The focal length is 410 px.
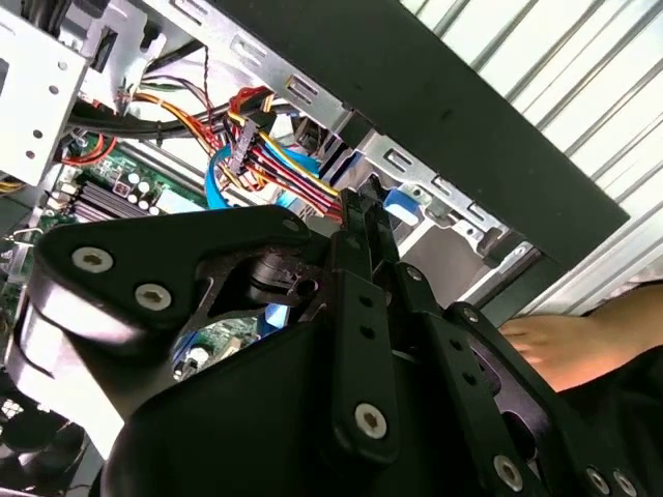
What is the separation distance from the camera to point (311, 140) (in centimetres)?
28.8

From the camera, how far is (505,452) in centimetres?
7.0

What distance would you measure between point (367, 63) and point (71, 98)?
110mm

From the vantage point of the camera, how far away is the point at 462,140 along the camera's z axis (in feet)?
0.51

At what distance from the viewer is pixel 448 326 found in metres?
0.10

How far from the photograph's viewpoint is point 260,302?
4.31 inches

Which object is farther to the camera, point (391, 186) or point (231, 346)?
point (231, 346)

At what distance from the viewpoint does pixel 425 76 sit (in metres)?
0.14

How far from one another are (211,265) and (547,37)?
32.5 centimetres

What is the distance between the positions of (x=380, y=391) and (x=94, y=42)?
25.4 cm

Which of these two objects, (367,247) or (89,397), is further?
(367,247)

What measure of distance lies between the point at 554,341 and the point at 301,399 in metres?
0.44

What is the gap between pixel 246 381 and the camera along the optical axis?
0.07 meters

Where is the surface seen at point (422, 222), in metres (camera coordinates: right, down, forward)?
(0.044, -0.012, 0.198)

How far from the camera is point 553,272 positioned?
0.20 m

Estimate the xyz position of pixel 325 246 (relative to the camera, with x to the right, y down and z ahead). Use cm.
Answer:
(-0.1, 0.0, 12.2)

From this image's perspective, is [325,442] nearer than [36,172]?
Yes

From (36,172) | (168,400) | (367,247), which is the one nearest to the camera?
(168,400)

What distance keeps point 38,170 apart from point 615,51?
15.15 inches

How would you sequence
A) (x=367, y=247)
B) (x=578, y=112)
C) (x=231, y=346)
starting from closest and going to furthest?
(x=367, y=247), (x=578, y=112), (x=231, y=346)

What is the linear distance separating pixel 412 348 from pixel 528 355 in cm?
38.6

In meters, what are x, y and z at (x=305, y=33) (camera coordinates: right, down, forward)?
(-0.008, -0.070, 0.134)

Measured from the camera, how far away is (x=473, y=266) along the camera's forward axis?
22.8 cm
